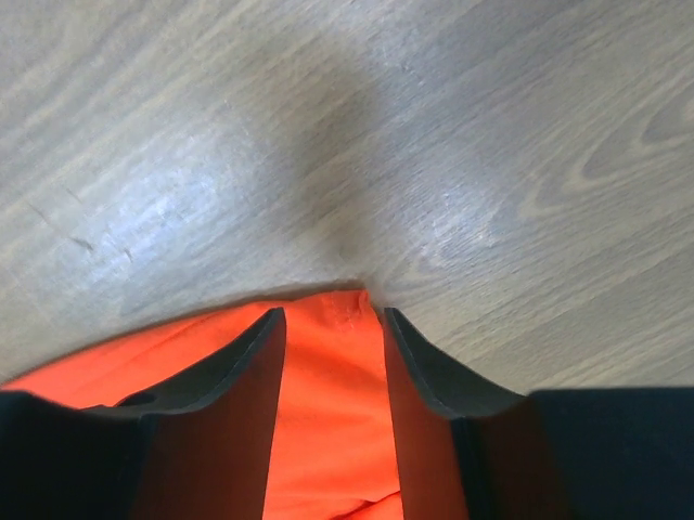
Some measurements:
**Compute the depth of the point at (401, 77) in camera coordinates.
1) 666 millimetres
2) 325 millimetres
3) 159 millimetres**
3)

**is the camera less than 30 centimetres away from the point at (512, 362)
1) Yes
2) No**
1)

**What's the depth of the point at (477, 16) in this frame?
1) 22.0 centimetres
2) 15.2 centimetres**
2)

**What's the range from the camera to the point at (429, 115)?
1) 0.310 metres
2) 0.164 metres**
2)

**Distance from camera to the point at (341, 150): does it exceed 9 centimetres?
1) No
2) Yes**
2)

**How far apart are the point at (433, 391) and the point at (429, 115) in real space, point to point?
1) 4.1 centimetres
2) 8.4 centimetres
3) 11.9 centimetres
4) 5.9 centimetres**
3)

